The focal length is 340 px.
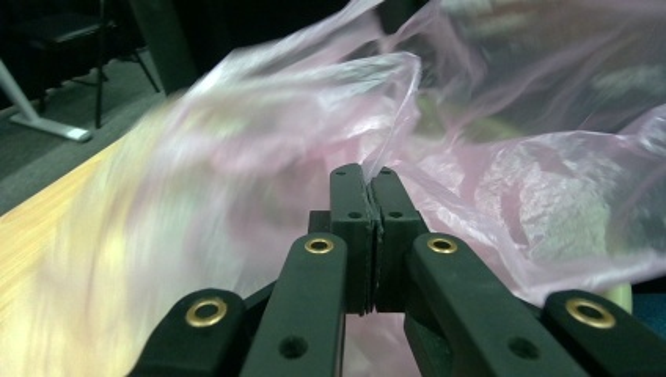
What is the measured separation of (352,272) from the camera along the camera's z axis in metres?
0.089

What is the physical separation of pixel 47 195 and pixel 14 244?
8.3 centimetres

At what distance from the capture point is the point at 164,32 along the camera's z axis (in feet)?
4.496

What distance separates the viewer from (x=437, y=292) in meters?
0.063

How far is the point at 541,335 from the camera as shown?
50 mm

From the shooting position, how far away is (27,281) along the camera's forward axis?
14.03 inches

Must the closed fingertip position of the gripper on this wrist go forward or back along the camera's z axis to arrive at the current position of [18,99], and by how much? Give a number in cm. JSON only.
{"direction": "forward", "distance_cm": 157.3}

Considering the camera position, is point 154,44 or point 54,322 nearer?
point 54,322

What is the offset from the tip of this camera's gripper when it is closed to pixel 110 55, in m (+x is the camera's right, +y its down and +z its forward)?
(-1.476, -0.885, 2.114)

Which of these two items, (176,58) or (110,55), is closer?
(176,58)

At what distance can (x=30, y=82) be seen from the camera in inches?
74.55

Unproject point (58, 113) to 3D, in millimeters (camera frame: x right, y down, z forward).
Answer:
(-1507, -413, 1857)

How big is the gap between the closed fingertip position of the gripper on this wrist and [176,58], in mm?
1612

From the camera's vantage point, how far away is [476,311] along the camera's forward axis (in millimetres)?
56

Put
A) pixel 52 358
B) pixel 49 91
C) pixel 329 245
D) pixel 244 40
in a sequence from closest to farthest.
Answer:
pixel 329 245 → pixel 52 358 → pixel 244 40 → pixel 49 91

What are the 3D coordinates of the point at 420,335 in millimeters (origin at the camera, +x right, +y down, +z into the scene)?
(19, 32, 75)

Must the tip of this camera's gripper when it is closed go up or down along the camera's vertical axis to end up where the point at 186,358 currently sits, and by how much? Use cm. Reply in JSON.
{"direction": "down", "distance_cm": 1.8}

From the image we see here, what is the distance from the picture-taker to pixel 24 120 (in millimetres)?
1758

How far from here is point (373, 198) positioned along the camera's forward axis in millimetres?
104

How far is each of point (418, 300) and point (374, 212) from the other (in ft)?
0.086

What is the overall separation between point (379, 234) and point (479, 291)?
0.031 metres

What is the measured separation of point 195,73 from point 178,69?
0.268ft

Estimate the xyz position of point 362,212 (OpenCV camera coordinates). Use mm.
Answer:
(8, 6, 89)

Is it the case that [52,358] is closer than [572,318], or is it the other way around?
[572,318]

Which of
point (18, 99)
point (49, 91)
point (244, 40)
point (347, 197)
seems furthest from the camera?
point (49, 91)

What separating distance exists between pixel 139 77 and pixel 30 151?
2.634 feet

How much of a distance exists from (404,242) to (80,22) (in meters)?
2.195
